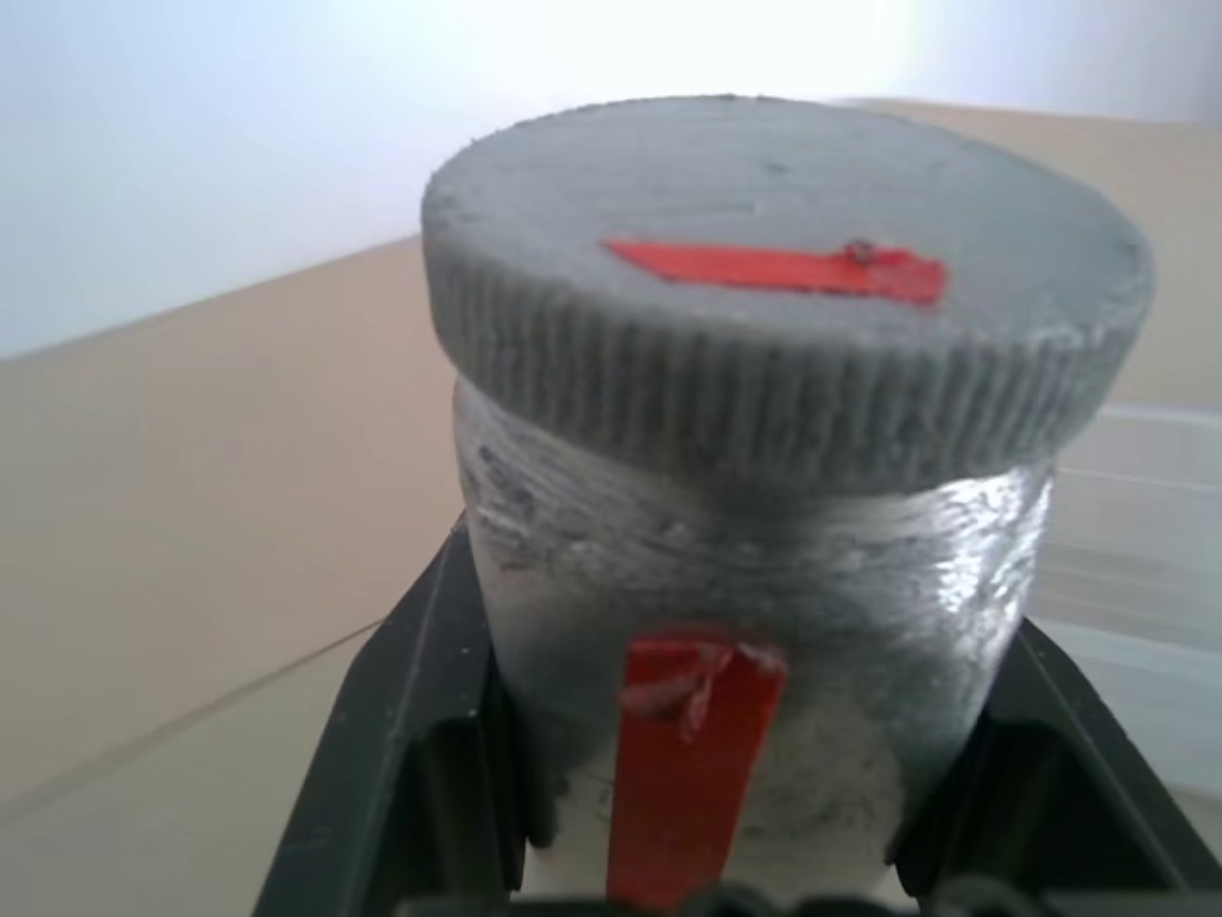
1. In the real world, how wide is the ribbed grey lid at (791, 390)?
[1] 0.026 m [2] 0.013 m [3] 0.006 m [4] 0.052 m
4
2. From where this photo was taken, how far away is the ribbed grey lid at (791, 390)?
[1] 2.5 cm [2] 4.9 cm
2
